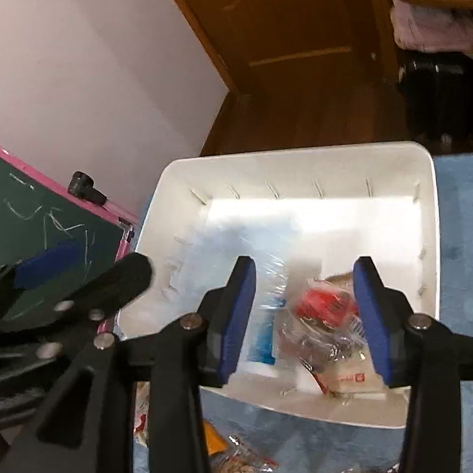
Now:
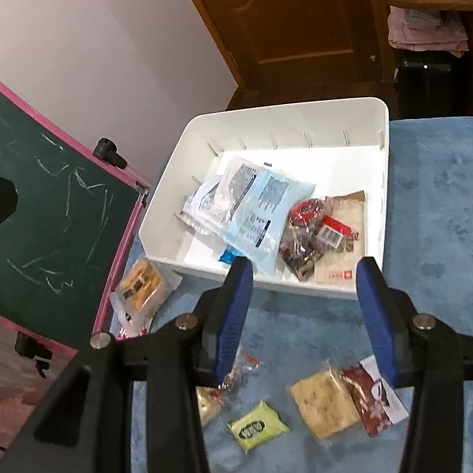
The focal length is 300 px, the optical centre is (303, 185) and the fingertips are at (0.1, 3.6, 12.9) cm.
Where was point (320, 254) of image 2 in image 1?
[346, 355]
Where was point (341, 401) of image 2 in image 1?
out of view
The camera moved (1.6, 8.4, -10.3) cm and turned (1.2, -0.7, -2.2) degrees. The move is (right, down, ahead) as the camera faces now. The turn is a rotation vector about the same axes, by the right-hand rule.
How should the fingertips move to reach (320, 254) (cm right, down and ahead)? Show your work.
Same point in image 1: (346, 355)
Lens distortion: too large to triangulate
Depth by eye ≈ 34.8 cm
Right of the camera = (x - centre x) · depth / focal length = (320 - 303) · 34.8 / 300 = 2.0 cm
Down from the camera = (y - centre y) · depth / focal length = (254 - 185) · 34.8 / 300 = 8.0 cm
From the fingertips = (right, down, depth) - fingertips = (2.0, 8.0, 34.8) - (0.1, 3.6, 12.9) = (1.9, 4.4, 21.9) cm
Between the fingers? no
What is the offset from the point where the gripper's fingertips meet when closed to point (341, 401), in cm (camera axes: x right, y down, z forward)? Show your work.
Same point in image 1: out of view, so can't triangulate
Depth by eye ≈ 24.2 cm
Right of the camera ≈ 3.8 cm
Down from the camera ≈ 21.7 cm
From the fingertips = (right, down, depth) - fingertips = (3.8, 21.7, 24.2) - (0.1, 3.6, 12.9) = (3.7, 18.1, 11.3) cm
Between the fingers? no
